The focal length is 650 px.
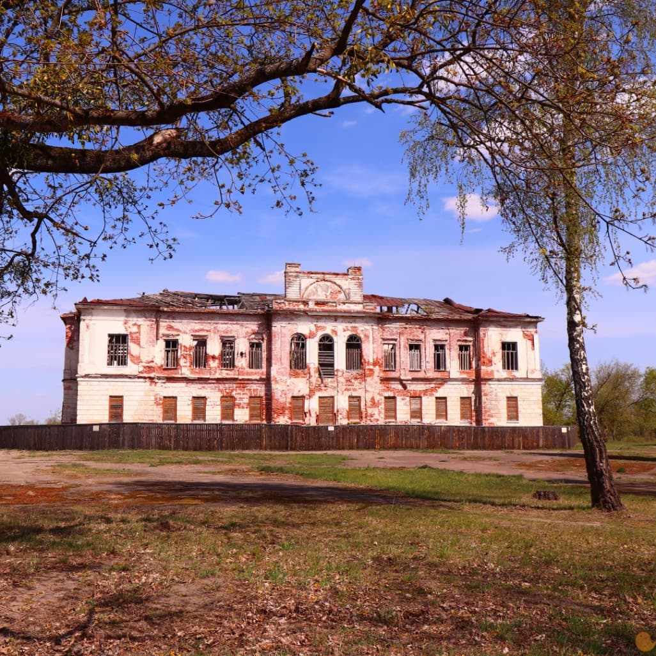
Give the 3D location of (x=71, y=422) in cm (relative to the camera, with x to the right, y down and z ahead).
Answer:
(-1631, 605, 4147)

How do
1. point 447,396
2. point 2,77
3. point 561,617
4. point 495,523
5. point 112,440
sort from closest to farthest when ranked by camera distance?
point 561,617 < point 2,77 < point 495,523 < point 112,440 < point 447,396

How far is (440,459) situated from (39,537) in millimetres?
24138

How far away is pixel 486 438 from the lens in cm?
4059

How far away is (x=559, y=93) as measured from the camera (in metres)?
8.95

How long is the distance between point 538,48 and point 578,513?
8.57 meters

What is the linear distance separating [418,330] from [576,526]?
118ft

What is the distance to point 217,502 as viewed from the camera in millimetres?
12906

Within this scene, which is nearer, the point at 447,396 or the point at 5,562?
the point at 5,562

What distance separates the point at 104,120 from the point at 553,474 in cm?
2084

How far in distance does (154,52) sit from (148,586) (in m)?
6.05

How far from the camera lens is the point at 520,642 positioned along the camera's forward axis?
5027 mm

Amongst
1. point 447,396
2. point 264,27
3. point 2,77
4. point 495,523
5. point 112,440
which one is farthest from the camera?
point 447,396

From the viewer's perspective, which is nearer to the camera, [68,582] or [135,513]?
[68,582]

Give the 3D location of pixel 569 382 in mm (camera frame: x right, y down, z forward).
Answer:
(23034, 5156, 62125)

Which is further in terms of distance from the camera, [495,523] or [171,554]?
[495,523]

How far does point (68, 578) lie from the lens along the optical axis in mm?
6551

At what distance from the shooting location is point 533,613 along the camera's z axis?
5.73m

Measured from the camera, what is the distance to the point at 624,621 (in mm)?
5574

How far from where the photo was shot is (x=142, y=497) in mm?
13594

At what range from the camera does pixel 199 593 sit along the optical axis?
20.4 feet

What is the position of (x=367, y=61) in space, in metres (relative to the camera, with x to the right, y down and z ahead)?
(0.44, -2.97, 7.25)

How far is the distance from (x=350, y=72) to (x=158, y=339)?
37059 mm
